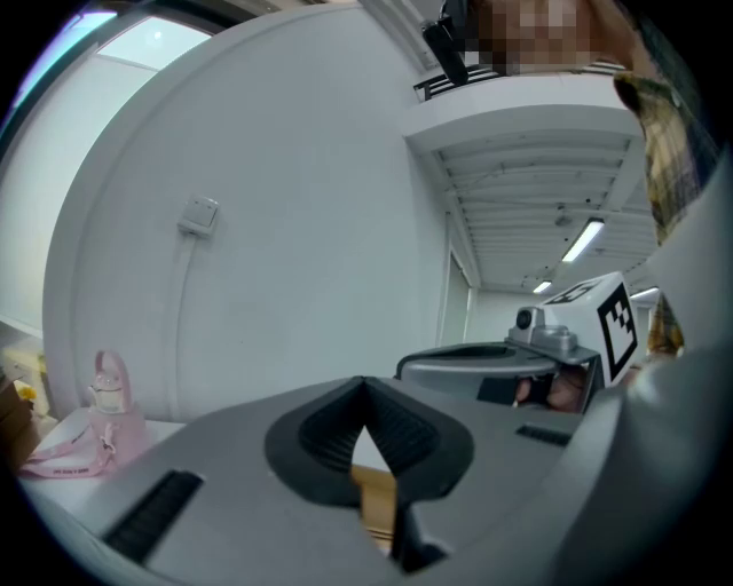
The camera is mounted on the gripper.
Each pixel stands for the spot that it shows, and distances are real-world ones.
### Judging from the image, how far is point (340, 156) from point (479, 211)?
Measured in 3D, the distance from point (340, 156) to point (479, 211) is 215 cm.

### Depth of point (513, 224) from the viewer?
From where the picture was taken, point (513, 224) is about 191 cm away.

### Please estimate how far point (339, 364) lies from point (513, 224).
Between point (339, 364) and point (513, 224), the distance is 282 cm.

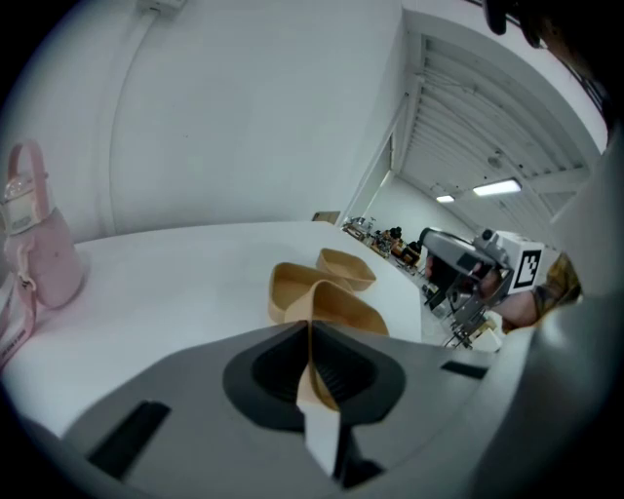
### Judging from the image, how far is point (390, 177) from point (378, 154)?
Measured in 3D, the distance from point (390, 177) to point (378, 154) is 360 cm.

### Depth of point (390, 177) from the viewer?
From where the picture was taken, point (390, 177) is about 430 cm away.

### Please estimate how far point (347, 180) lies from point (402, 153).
Between point (347, 180) and point (402, 153), the distance is 296 cm.

